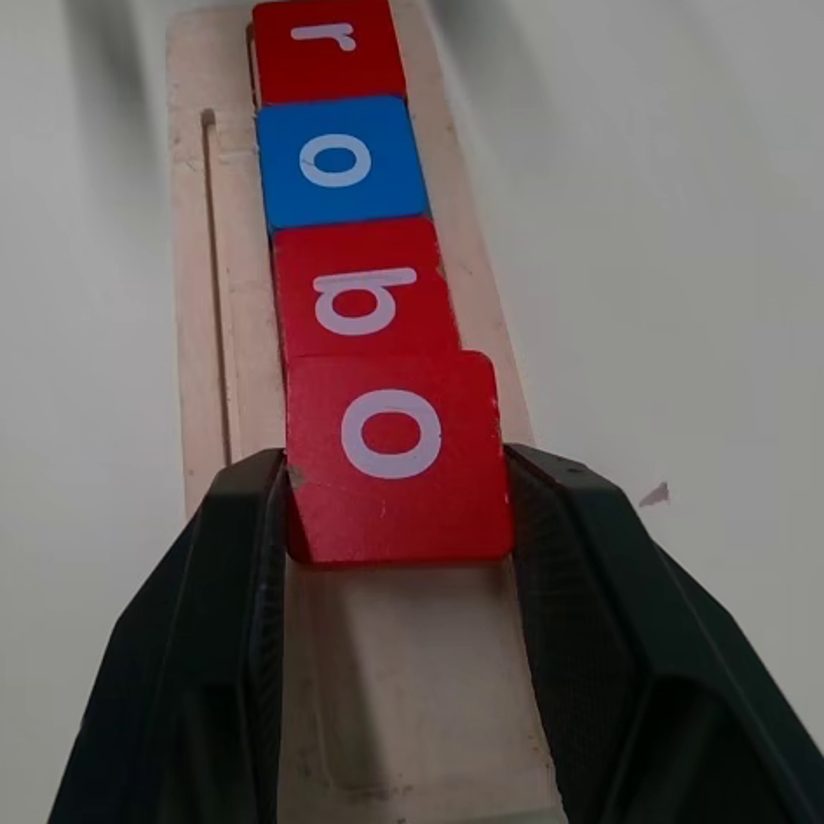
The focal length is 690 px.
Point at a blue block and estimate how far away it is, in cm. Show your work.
Pixel: (338, 161)
Edge pixels: (261, 169), (417, 153)
Size in pixels = sqrt((417 - 261)**2 + (169 - 153)**2) = 157 px
True size ~ 3.1 cm
Distance = focal length * true size / size in pixels = 690 * 3.1 / 157 = 13.6 cm
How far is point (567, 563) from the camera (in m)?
0.072
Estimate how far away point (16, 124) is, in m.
0.154
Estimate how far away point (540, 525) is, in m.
0.081
